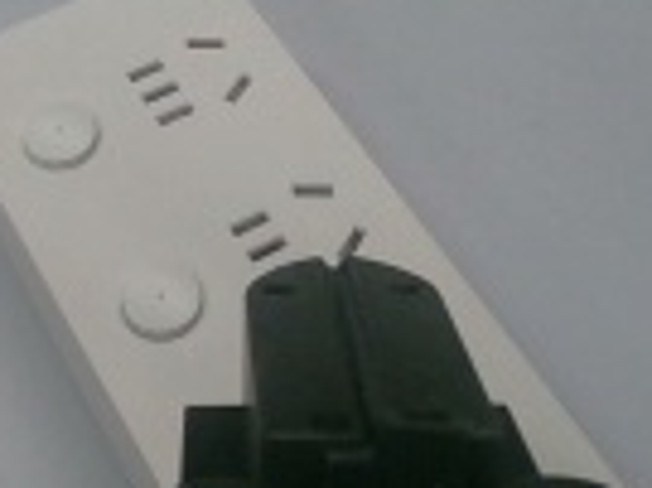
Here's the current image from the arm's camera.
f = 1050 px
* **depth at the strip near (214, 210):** 0.20 m
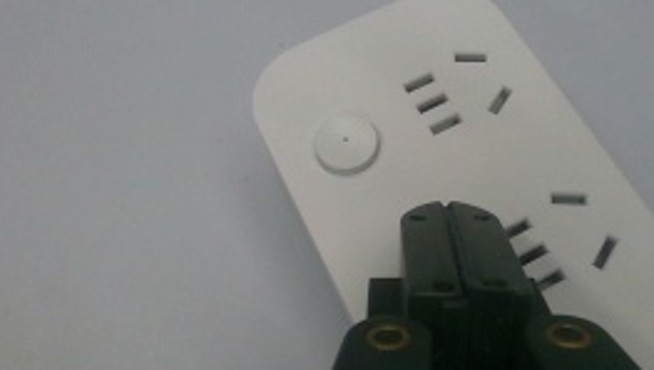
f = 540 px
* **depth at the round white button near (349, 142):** 0.12 m
